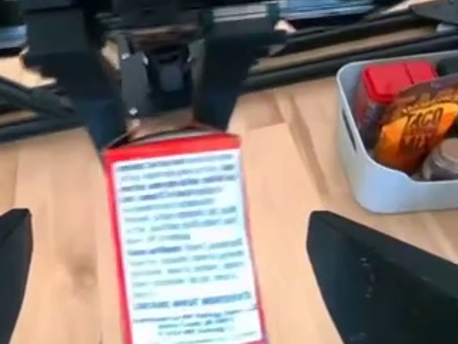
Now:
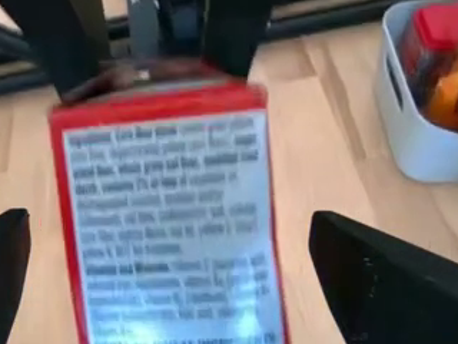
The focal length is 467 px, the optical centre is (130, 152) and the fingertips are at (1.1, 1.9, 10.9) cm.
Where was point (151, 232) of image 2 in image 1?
[170, 226]
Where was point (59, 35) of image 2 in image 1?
[98, 101]
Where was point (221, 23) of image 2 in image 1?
[207, 93]
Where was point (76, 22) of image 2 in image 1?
[111, 93]
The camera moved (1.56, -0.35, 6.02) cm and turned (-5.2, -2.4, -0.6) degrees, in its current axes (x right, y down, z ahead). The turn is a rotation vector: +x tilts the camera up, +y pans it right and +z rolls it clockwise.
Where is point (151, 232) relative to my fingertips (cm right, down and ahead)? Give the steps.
Same point in image 1: (170, 226)
Lens distortion: small
With the camera's turn undone = (170, 226) rotated by (5.2, 2.4, 0.6) degrees = (189, 184)
Shift in y = 184 - 232 = -48 px
Pixels from centre = 184 - 152 = 32 px
Depth = (focal length * move down - pixels from centre * move ahead) / shift = (467 * (-0.35) - 32 * 6.02) / (-48) = (-163.45 - 192.64) / (-48) = -356.09 / (-48) = 7.4 cm
Right of the camera = (x - centre x) * depth / focal length = (151 - 130) * 7.4 / 467 = 0.3 cm
Down from the camera = (y - centre y) * depth / focal length = (232 - 152) * 7.4 / 467 = 1.3 cm
From the fingertips = (right, down, depth) - fingertips = (0.3, 1.3, 7.4) - (1.1, 1.9, 10.9) = (-0.8, -0.6, -3.5) cm
Between the fingers? maybe
